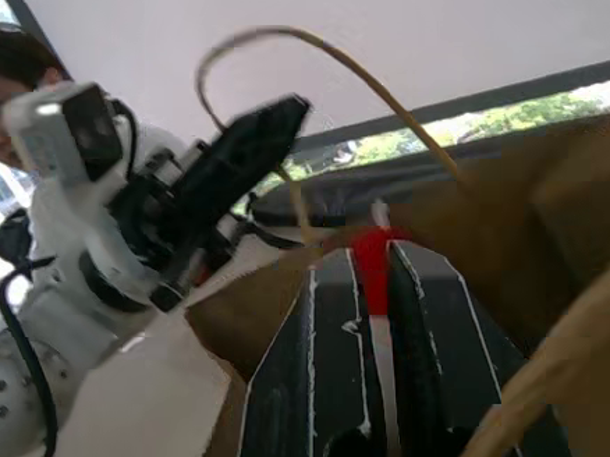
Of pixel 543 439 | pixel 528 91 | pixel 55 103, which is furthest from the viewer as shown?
pixel 528 91

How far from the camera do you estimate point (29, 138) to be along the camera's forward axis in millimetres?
239

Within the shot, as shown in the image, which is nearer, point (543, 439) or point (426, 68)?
point (543, 439)

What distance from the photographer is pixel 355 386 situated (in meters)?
0.062

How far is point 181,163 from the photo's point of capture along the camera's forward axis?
0.268 m

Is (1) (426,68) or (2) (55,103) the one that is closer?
(2) (55,103)

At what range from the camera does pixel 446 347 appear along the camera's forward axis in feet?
0.217

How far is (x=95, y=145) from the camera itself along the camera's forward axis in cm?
25.0

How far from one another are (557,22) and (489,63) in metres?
0.095

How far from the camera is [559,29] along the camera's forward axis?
673mm

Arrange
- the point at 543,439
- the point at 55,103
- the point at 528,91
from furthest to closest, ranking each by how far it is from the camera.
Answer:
the point at 528,91
the point at 55,103
the point at 543,439

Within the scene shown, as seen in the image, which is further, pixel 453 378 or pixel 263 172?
pixel 263 172

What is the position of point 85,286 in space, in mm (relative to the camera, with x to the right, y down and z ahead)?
(-106, 28, 268)

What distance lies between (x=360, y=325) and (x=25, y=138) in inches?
8.58

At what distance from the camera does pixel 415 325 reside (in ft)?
0.237

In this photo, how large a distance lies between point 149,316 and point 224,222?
0.070 metres

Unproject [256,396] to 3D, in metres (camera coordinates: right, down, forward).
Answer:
(-0.006, 0.020, 0.067)

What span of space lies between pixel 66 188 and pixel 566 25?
0.648 meters

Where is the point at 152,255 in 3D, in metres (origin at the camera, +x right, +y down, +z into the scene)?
(-0.070, 0.012, 0.253)

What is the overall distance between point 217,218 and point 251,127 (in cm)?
4.7

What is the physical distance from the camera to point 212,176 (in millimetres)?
246

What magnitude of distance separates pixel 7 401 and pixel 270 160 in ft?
0.537

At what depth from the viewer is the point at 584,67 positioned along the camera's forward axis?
67.6 centimetres
